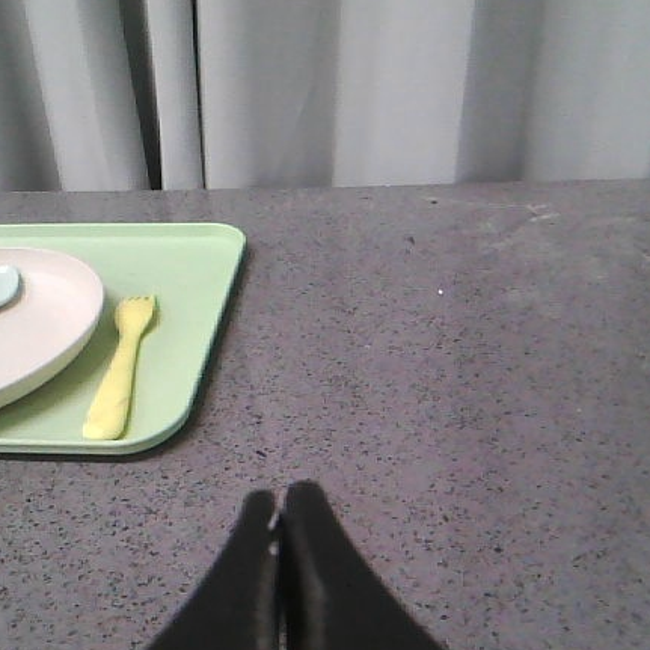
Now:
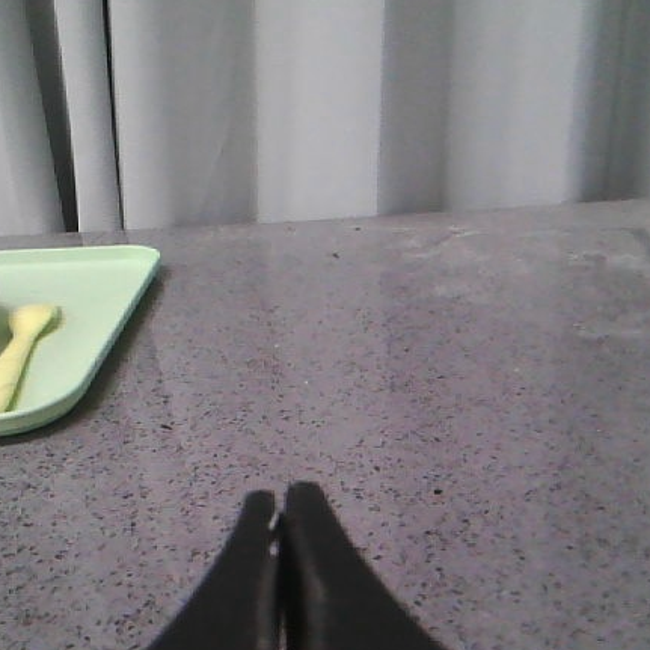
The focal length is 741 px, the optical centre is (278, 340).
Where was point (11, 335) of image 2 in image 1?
[118, 334]
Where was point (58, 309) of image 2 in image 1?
[156, 301]
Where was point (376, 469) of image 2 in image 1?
[445, 520]
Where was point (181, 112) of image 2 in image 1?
[265, 76]
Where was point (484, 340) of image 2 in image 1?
[551, 367]
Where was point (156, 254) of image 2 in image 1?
[242, 237]
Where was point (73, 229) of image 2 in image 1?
[157, 187]
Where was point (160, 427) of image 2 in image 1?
[255, 453]
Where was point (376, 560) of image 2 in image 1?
[442, 618]
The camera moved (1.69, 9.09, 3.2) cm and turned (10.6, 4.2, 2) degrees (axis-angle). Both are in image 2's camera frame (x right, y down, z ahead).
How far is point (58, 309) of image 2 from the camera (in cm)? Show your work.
Match in image 1: (156, 301)
Lens distortion: small
Without the rotation = (156, 301) rotated by (-10.6, -4.2, -2) degrees = (99, 445)
Shift in y = 445 - 309 = 136 px
Pixels from centre = 445 - 340 = 105 px
Depth = (focal length * move down - pixels from centre * move ahead) / shift = (741 * 9.09 - 105 * 3.2) / 136 = (6735.69 - 336) / 136 = 6399.69 / 136 = 47.1 cm
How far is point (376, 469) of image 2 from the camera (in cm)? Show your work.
Match in image 1: (445, 520)
Lens distortion: small
Without the rotation = (445, 520) rotated by (-10.6, -4.2, -2) degrees = (406, 664)
Shift in y = 664 - 469 = 195 px
Pixels from centre = 664 - 340 = 324 px
Depth = (focal length * move down - pixels from centre * move ahead) / shift = (741 * 9.09 - 324 * 3.2) / 195 = (6735.69 - 1036.8) / 195 = 5698.89 / 195 = 29.2 cm
